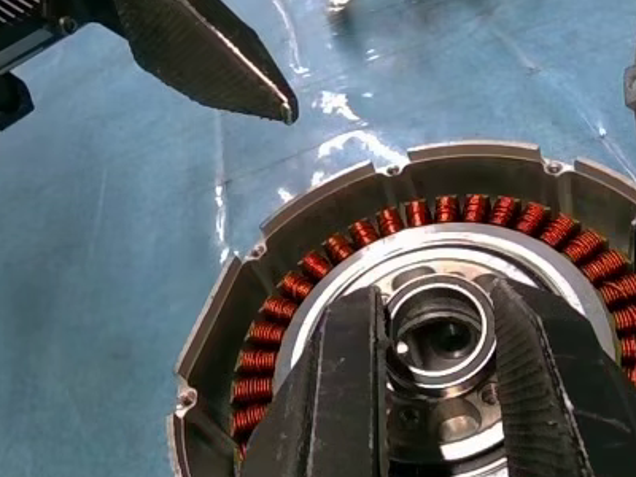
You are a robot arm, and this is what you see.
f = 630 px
| the spot at 107,248 depth from viewpoint | 204 millimeters |
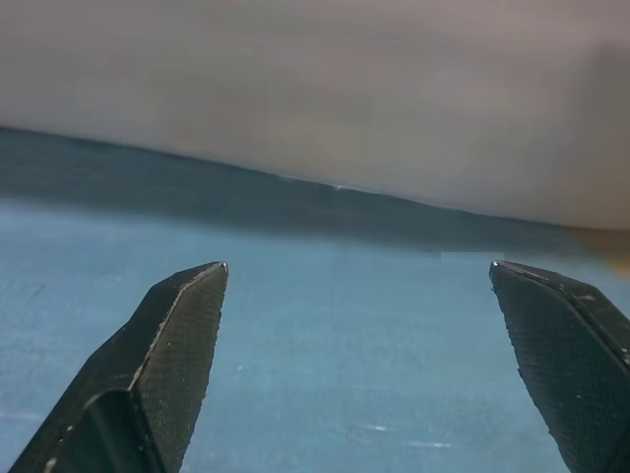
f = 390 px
| the spot at 77,264 depth from viewpoint | 329 millimeters |
